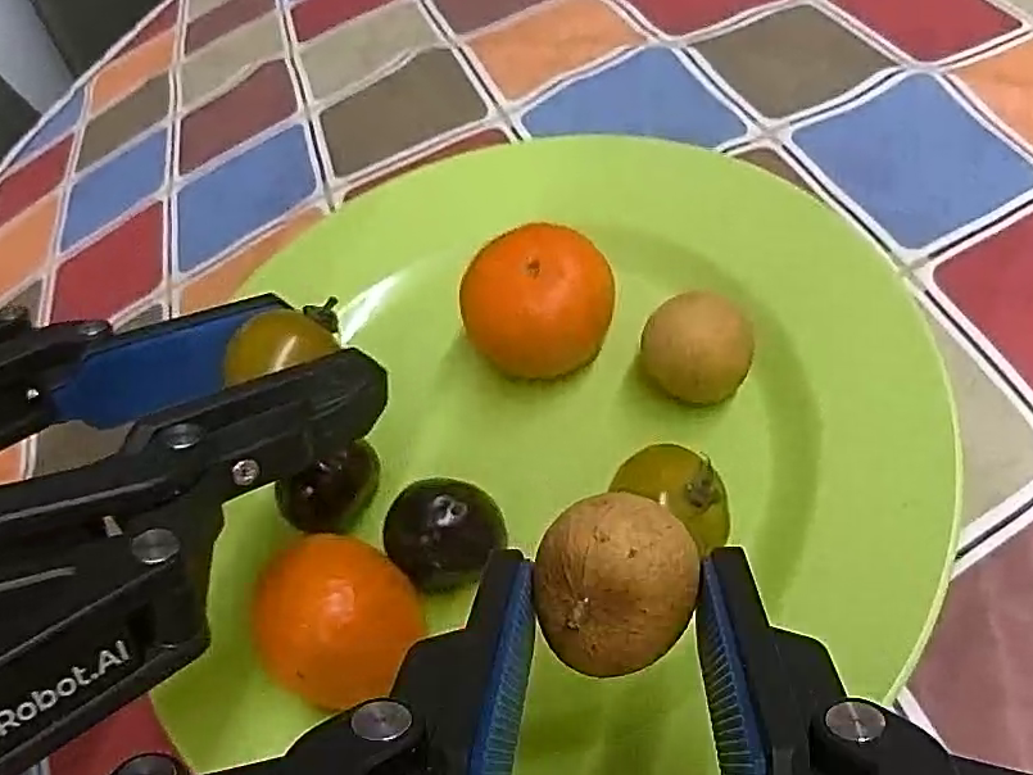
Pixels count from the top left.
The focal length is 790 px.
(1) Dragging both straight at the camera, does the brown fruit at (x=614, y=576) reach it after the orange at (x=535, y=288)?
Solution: No.
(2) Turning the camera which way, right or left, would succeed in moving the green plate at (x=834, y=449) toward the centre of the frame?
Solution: Right.
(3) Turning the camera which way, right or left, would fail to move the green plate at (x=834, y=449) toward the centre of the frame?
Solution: Left.
